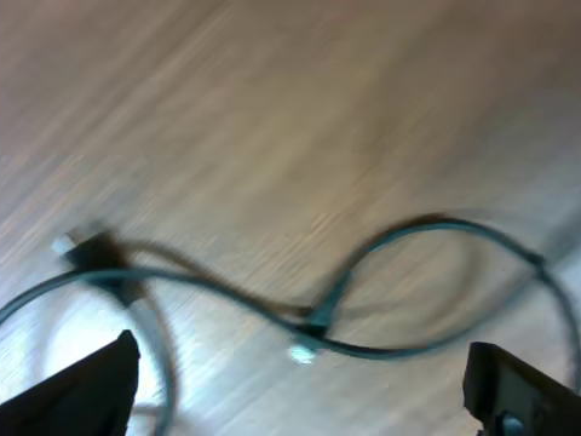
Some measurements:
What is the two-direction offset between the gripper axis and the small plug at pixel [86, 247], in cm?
Shift 12.6 centimeters to the left and 3.6 centimeters down.
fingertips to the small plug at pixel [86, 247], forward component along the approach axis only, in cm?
About 12.1 centimeters, forward only.
